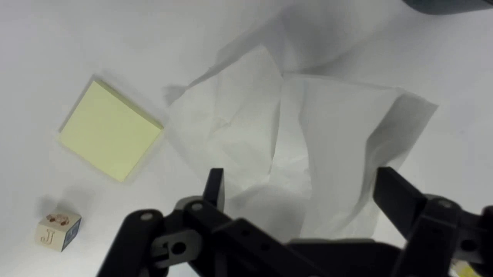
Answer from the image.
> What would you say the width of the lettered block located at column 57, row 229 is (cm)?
roughly 4.1 centimeters
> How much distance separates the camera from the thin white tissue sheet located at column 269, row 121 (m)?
Its depth is about 0.293 meters.
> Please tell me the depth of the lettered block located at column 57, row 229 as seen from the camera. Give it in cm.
30.5 centimeters from the camera.
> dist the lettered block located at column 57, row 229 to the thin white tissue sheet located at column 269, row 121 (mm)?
Straight line: 256 millimeters.
